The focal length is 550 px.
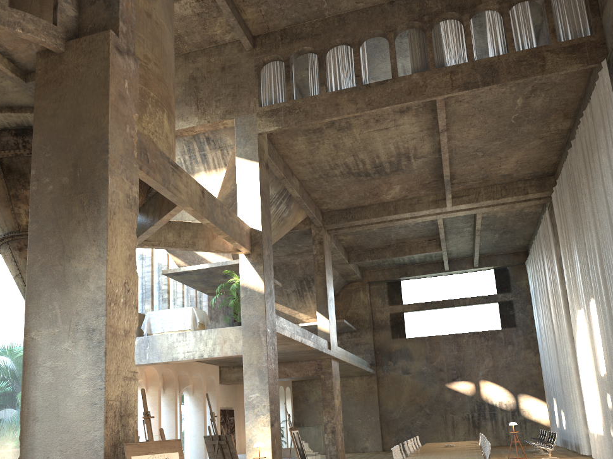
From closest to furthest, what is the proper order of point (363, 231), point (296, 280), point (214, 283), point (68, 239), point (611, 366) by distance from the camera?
point (68, 239) → point (611, 366) → point (214, 283) → point (363, 231) → point (296, 280)

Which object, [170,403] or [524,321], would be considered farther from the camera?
[524,321]

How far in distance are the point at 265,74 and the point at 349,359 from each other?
11514 millimetres

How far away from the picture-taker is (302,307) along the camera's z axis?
87.7 ft

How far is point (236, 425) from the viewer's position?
2127 cm

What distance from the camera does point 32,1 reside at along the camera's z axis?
9148mm

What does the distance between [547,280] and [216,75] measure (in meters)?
14.6

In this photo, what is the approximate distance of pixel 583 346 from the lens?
16020mm

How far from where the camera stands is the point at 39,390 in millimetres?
5923

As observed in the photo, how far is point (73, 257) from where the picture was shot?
633cm

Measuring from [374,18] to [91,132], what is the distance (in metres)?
9.55

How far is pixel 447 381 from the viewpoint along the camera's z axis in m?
26.9

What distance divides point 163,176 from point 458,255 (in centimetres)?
2066

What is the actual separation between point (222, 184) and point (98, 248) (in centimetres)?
951

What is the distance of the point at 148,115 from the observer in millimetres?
9803

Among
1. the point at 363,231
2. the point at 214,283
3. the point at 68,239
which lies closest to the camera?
the point at 68,239

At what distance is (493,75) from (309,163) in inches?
241

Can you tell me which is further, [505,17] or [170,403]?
[170,403]

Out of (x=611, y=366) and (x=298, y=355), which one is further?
(x=298, y=355)

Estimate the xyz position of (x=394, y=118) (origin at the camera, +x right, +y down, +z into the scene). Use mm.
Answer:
(2328, -2892, 15194)

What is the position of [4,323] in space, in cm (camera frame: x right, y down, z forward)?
(-2740, 852, 4957)

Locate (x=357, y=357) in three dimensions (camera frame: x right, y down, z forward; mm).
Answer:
(2332, 5813, 24702)

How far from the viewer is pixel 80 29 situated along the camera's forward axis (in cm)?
759
